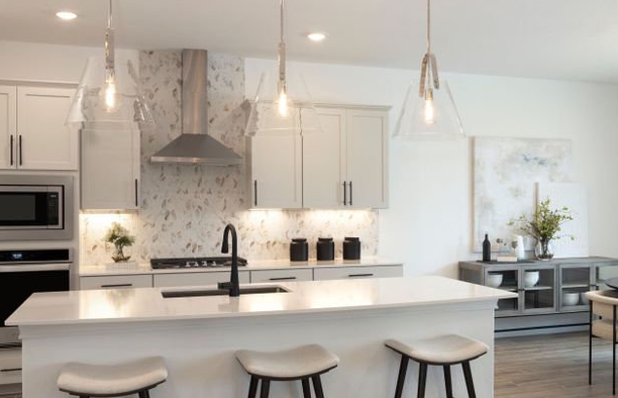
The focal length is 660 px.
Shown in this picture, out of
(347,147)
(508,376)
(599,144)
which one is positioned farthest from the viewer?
(599,144)

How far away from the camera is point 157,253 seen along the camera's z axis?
5916 millimetres

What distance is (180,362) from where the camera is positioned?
10.8 feet

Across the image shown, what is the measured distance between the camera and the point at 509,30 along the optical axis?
16.8 ft

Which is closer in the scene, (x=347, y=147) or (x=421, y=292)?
(x=421, y=292)

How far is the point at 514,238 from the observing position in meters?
6.69

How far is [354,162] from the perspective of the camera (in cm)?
605

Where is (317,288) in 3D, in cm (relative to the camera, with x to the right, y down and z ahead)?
(5, 55, 403)

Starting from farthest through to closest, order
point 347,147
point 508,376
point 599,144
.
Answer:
1. point 599,144
2. point 347,147
3. point 508,376

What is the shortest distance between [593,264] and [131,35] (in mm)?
4973

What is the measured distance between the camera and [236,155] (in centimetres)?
558

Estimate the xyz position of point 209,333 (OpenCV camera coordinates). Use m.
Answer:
(-0.49, 0.67, 3.32)

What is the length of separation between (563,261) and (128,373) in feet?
16.6

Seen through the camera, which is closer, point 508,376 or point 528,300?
point 508,376

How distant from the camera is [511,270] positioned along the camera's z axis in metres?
6.50

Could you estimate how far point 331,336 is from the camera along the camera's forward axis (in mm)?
3501

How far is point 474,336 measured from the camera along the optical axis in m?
3.74

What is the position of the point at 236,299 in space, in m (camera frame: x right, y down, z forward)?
(-0.39, 0.55, 3.63)

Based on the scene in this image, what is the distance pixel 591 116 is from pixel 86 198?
537 centimetres

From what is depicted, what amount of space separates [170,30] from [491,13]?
95.3 inches

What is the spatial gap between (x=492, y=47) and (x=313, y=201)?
2.05 metres

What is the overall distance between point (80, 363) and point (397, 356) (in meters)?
1.61
